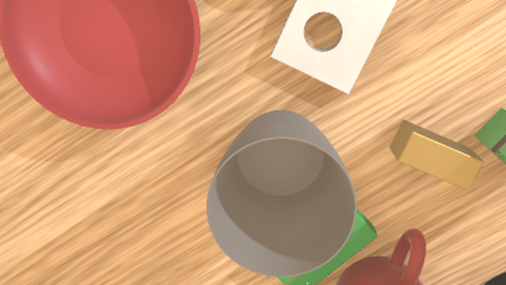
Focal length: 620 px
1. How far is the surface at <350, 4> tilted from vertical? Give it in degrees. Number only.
90
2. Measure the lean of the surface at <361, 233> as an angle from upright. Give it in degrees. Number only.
89
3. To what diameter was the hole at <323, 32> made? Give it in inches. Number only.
1.0
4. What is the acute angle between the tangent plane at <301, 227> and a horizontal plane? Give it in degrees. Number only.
84
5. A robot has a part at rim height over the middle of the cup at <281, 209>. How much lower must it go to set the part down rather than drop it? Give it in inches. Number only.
3.9
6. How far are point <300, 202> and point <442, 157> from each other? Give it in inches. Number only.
3.8
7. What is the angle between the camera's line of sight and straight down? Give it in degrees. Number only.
16
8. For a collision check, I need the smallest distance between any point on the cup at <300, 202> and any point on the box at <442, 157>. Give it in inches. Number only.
1.6
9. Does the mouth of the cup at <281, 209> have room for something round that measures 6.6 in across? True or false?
False
